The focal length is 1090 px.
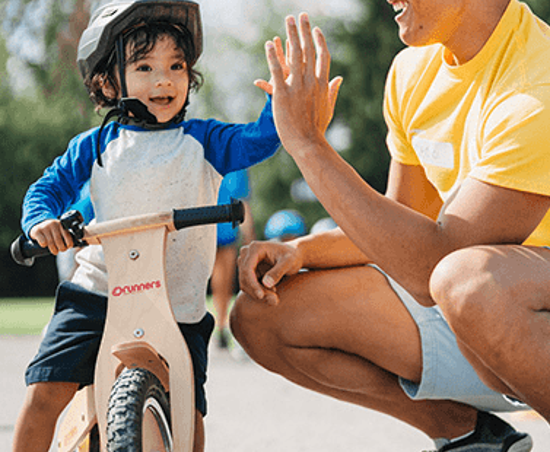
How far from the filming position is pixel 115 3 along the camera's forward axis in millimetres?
2825

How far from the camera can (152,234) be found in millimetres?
2616

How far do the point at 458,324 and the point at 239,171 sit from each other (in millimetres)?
777

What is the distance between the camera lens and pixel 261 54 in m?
5.44

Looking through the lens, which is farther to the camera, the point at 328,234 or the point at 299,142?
the point at 328,234

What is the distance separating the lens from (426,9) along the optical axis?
2.77 m

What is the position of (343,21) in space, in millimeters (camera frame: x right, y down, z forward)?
(536, -1600, 8470)

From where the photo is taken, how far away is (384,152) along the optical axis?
748 centimetres

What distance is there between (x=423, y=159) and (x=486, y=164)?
1.42ft

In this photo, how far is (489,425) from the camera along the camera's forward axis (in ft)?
9.98

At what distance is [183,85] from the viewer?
2838 millimetres

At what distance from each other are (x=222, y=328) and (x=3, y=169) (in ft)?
14.0

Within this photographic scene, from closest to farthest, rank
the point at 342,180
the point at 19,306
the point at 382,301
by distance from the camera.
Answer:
1. the point at 342,180
2. the point at 382,301
3. the point at 19,306

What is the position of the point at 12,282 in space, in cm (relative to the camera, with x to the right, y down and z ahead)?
(-90, 19, 375)

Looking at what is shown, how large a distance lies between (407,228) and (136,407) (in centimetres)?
75

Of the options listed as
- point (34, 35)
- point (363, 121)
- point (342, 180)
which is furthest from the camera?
point (363, 121)

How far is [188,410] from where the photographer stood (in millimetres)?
2594

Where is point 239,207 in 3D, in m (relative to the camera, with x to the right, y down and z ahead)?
(-0.08, -0.04, 2.55)

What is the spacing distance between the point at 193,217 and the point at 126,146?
0.37 metres

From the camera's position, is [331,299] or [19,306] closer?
[331,299]

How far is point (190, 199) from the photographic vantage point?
9.16 ft

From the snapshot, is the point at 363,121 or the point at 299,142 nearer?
the point at 299,142

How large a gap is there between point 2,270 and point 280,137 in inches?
55.9
